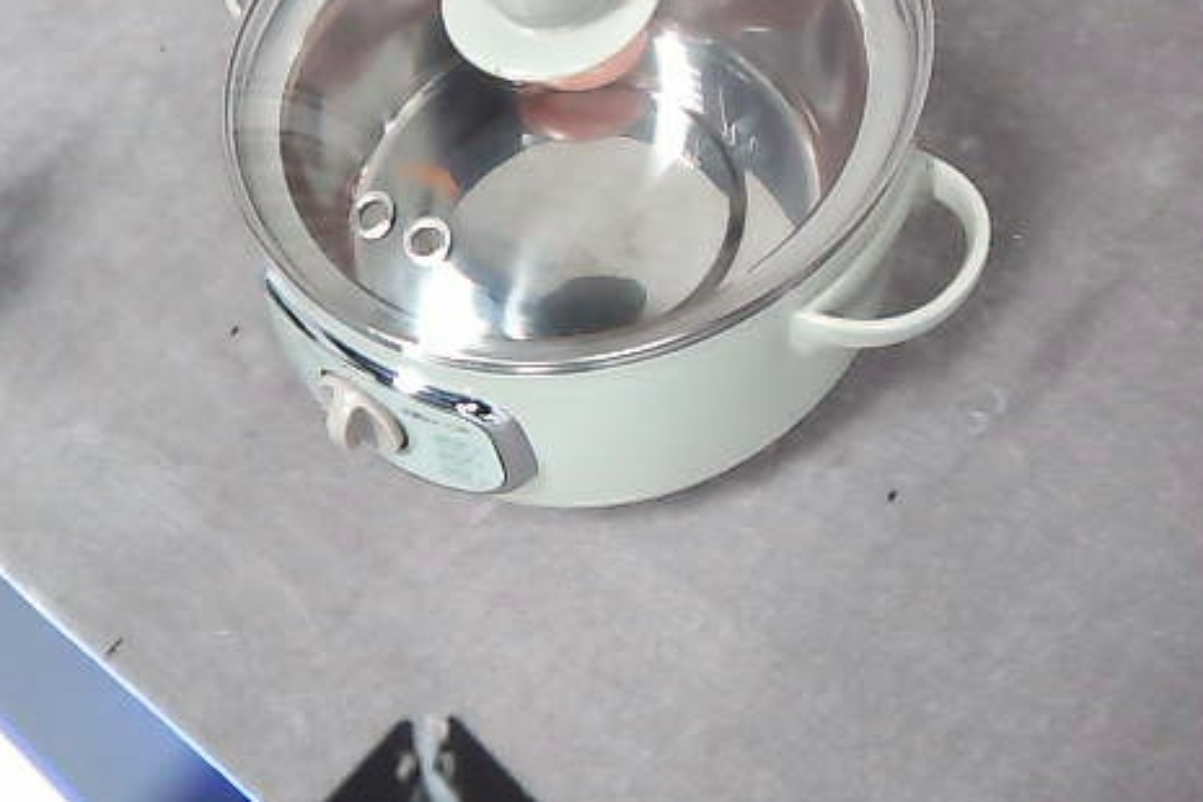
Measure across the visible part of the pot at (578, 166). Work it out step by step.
True span ≈ 24.4 cm
Edges: (244, 206), (986, 206)
Span in the image = 986 - 244 = 742 px
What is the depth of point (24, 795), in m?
0.479
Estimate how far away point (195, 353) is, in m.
0.546
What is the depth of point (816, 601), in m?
0.454
